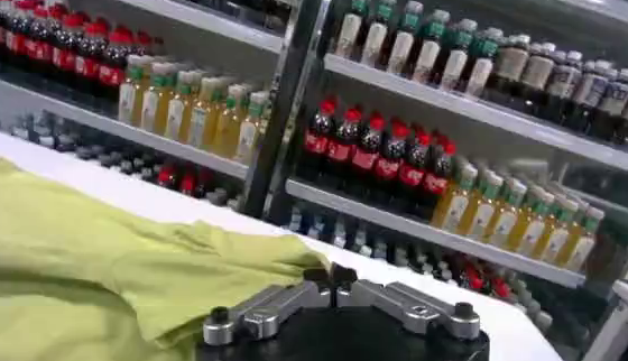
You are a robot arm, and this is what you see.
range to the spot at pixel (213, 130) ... 108.3 centimeters
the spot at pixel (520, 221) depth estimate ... 101.9 centimeters
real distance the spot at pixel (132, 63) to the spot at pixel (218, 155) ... 34.5 centimeters
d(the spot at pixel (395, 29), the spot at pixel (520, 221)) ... 63.3 centimeters
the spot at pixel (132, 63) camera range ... 105.6 centimeters
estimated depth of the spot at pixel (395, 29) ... 101.9 centimeters
